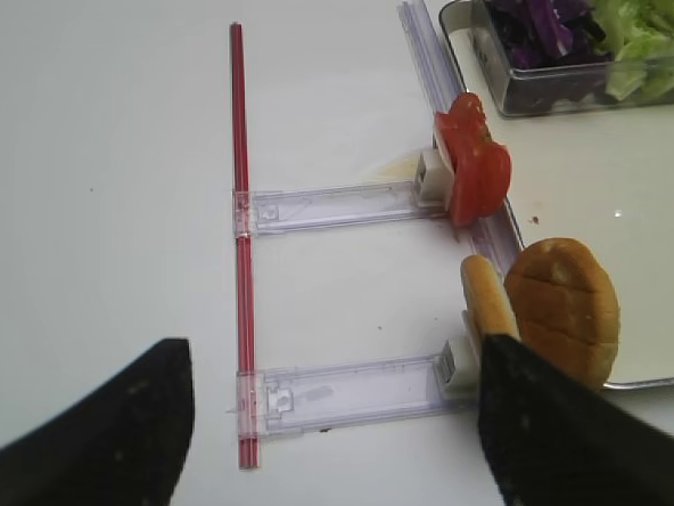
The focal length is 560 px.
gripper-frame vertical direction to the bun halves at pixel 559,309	down
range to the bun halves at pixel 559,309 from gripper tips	0.20 m
